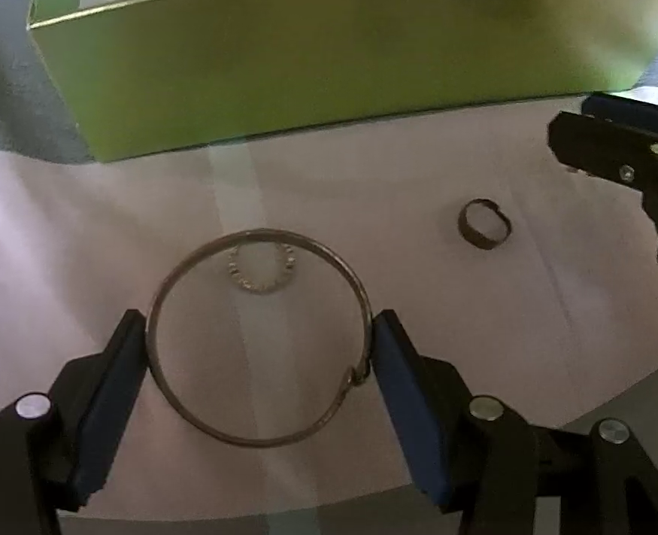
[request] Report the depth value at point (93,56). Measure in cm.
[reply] 10.6 centimeters
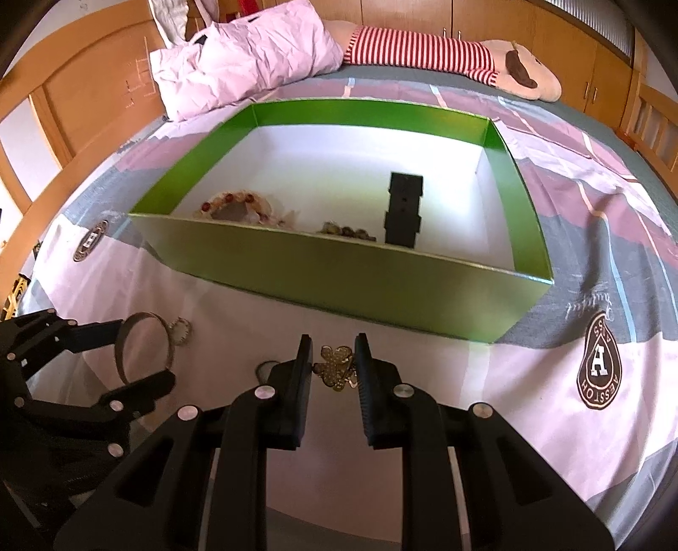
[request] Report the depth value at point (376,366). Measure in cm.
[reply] 9.4 centimeters
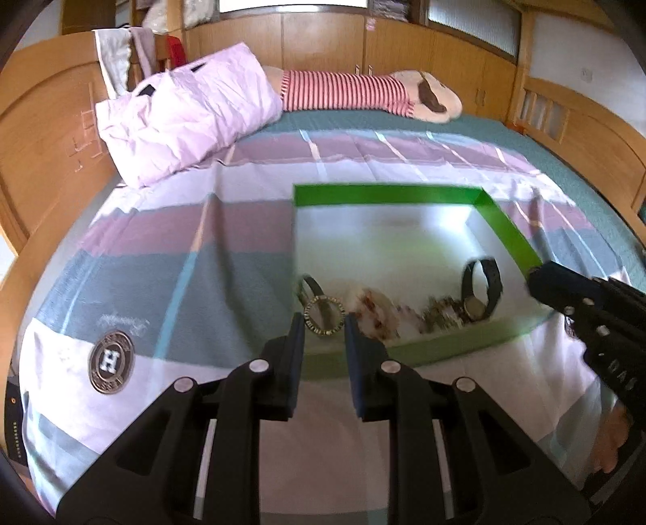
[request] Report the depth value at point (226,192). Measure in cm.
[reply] 40.8 centimeters
